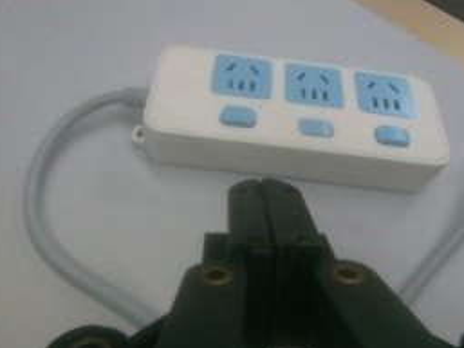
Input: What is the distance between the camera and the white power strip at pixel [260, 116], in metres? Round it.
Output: About 0.21 m.
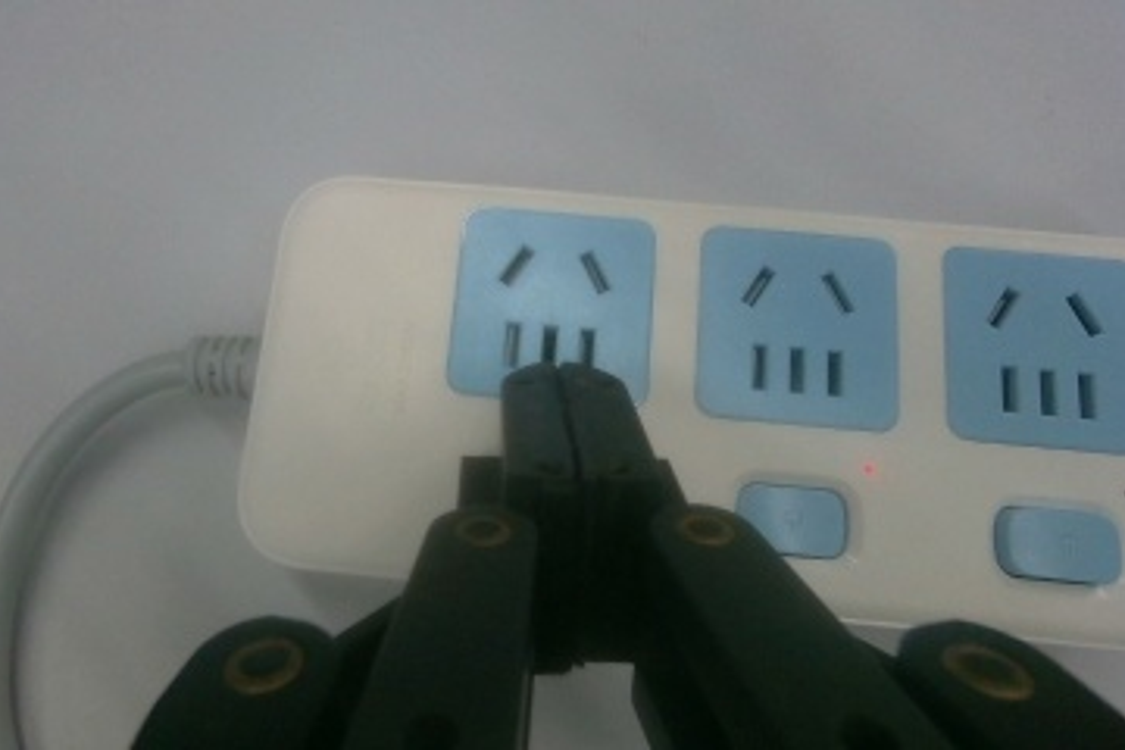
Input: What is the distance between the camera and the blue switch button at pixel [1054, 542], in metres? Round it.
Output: About 0.11 m.
